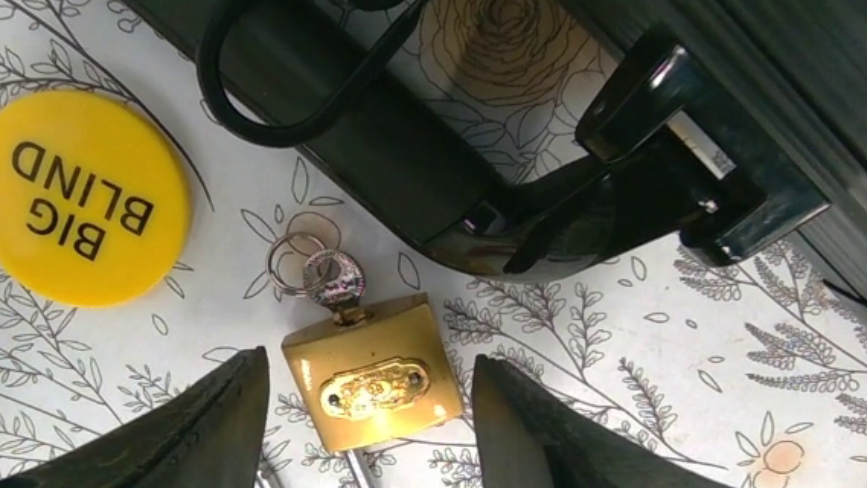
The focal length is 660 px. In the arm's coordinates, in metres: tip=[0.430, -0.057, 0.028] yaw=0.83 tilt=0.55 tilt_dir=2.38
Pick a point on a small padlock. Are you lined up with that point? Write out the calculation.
Small padlock: pixel (374, 375)
Going straight down, the gripper lands at: (369, 366)
Error right in the picture ≈ 0.001 m
Error up in the picture ≈ -0.002 m
Picture right, in the arm's axes = (cos(yaw), sin(yaw)) = (cos(0.83), sin(0.83)) = (0.675, 0.738)
Picture up, in the arm's axes = (-sin(yaw), cos(yaw)) = (-0.738, 0.675)
Move = error right · picture right + error up · picture up = 0.001 · (0.675, 0.738) + (-0.002) · (-0.738, 0.675) = (0.002, -0.001) m
Target = tip + move = (0.430, -0.057) + (0.002, -0.001) = (0.432, -0.058) m
Length of the move = √(0.002² + (-0.001)²) = 0.002 m
Lined up (within 0.02 m)? 0.002 < 0.02, so yes
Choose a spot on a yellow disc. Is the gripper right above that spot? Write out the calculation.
Yellow disc: pixel (78, 185)
Going straight down, the gripper lands at: (369, 366)
Error right in the picture ≈ -0.065 m
Error up in the picture ≈ 0.041 m
Picture right, in the arm's axes = (cos(yaw), sin(yaw)) = (cos(0.83), sin(0.83)) = (0.675, 0.738)
Picture up, in the arm's axes = (-sin(yaw), cos(yaw)) = (-0.738, 0.675)
Move = error right · picture right + error up · picture up = -0.065 · (0.675, 0.738) + 0.041 · (-0.738, 0.675) = (-0.074, -0.020) m
Target = tip + move = (0.430, -0.057) + (-0.074, -0.020) = (0.356, -0.077) m
Length of the move = √((-0.074)² + (-0.020)²) = 0.077 m
Lined up (within 0.02 m)? 0.077 ≥ 0.02, so no
